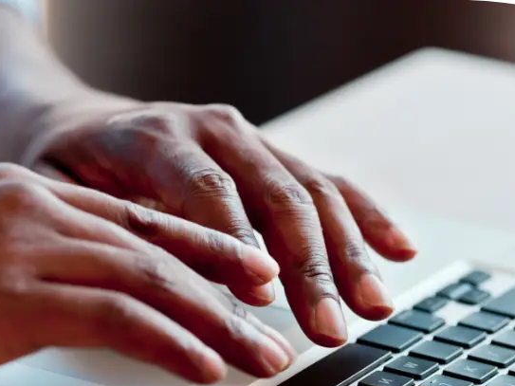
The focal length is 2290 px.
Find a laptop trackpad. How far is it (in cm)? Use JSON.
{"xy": [141, 372], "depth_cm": 86.9}
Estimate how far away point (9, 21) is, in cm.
124.8
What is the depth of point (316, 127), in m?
1.251
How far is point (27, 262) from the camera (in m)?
0.813
